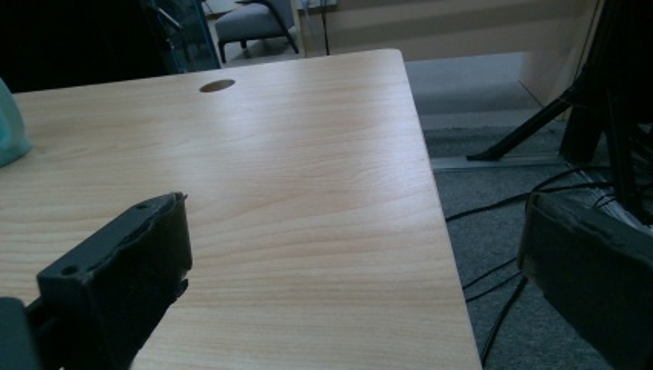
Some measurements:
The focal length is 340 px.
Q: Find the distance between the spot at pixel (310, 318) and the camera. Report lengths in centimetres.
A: 14.5 centimetres
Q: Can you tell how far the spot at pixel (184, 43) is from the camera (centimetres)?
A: 165.8 centimetres
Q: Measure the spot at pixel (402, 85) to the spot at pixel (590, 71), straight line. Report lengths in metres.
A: 0.982 metres
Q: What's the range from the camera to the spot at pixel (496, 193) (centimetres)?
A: 112.9 centimetres
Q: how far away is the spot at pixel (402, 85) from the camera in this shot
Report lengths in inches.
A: 14.1 inches
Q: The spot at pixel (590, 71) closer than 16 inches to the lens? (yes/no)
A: no
